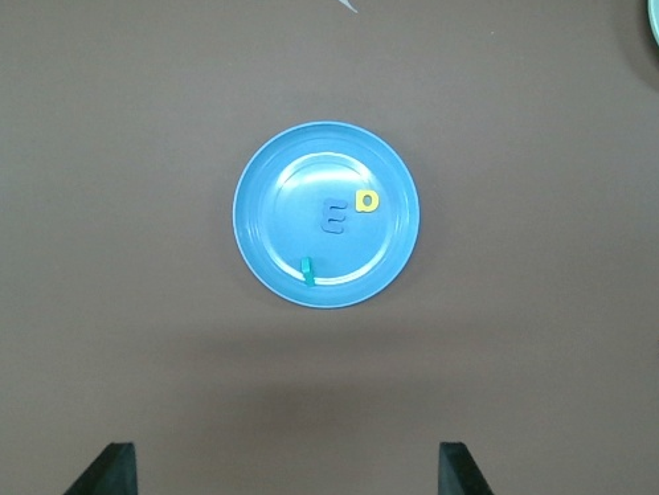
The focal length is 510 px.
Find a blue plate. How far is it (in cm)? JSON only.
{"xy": [324, 207], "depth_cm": 55.9}
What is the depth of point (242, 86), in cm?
55.5
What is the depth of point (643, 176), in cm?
56.5
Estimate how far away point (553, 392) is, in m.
0.589
